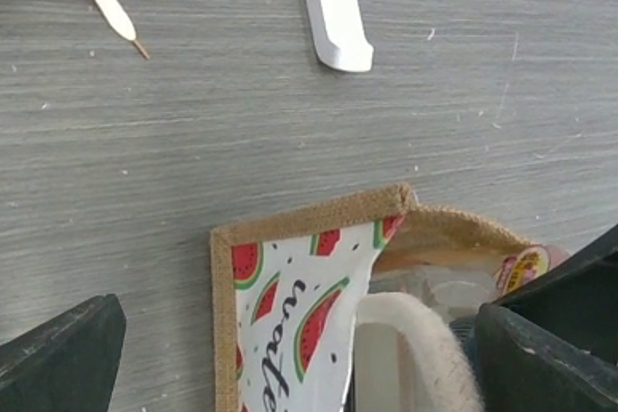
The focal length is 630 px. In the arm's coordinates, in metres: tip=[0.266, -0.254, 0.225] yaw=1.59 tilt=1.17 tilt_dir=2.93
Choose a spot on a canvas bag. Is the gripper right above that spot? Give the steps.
Canvas bag: at (291, 273)
Where the gripper would land: (108, 355)
Offset right in the picture ~ 0.065 m
Offset up in the picture ~ 0.037 m
Picture right, in the arm's axes = (cos(yaw), sin(yaw)) = (cos(1.59), sin(1.59)) = (-0.019, 1.000)
Picture up, in the arm's axes = (-sin(yaw), cos(yaw)) = (-1.000, -0.019)
Move = offset right * picture right + offset up * picture up = 0.065 * (-0.019, 1.000) + 0.037 * (-1.000, -0.019) = (-0.038, 0.064) m
New position = tip + move = (0.266, -0.254) + (-0.038, 0.064) = (0.228, -0.190) m
Length of the move = sqrt((-0.038)**2 + 0.064**2) = 0.074 m
Lined up (within 0.02 m)? 0.074 >= 0.02, so no
